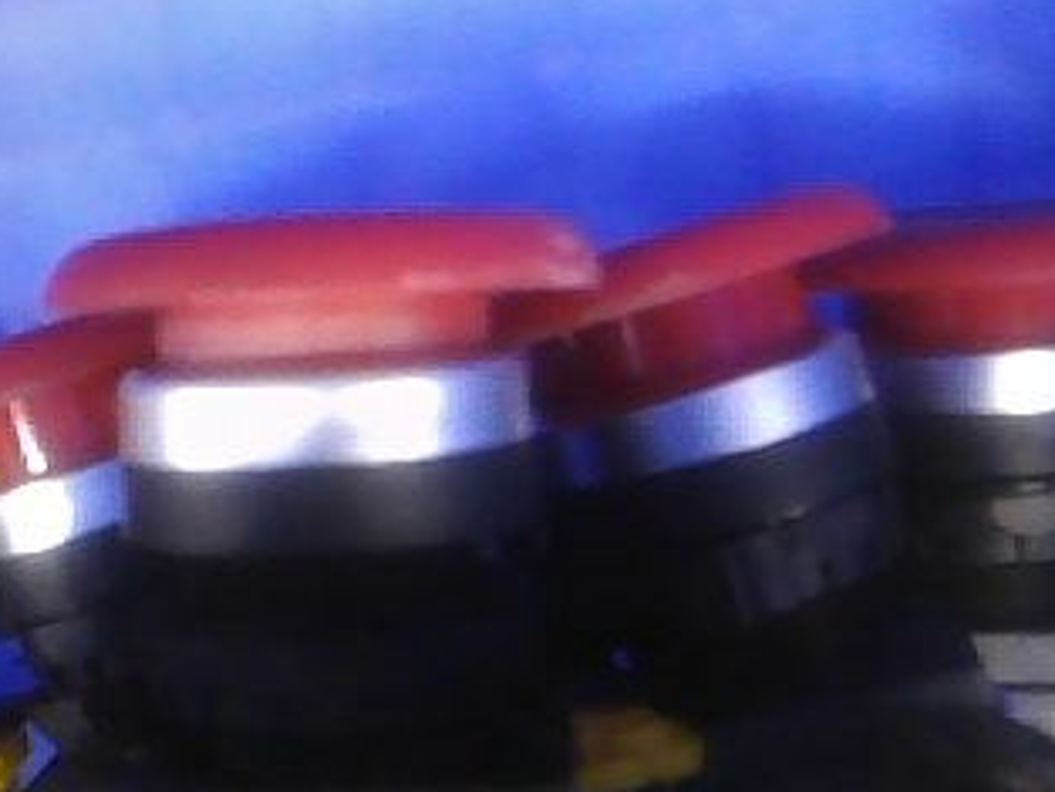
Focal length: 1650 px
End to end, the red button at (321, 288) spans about 3.8 cm.
